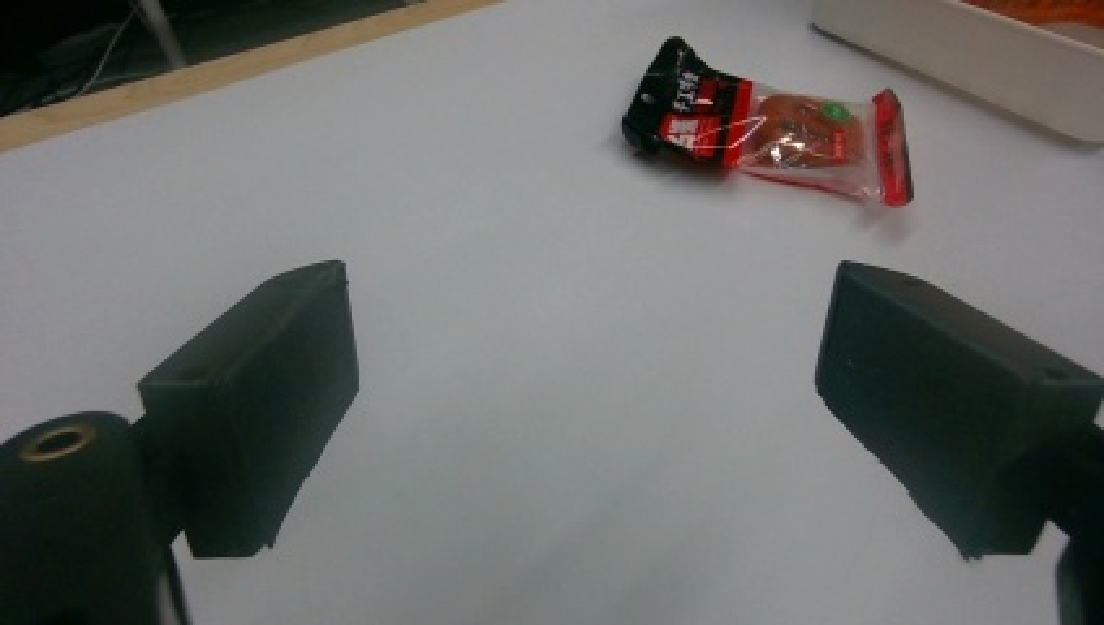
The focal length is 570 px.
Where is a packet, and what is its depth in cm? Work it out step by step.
Pixel: (766, 121)
Endpoints: (639, 91), (906, 152)
Apparent size = √((906 - 639)² + (152 - 91)²) = 274 px
Real size ≈ 15.1 cm
Distance = focal length × real size / apparent size = 570 × 15.1 / 274 = 31.4 cm
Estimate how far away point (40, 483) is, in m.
0.053
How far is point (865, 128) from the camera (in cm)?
31.5
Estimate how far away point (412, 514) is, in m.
0.187
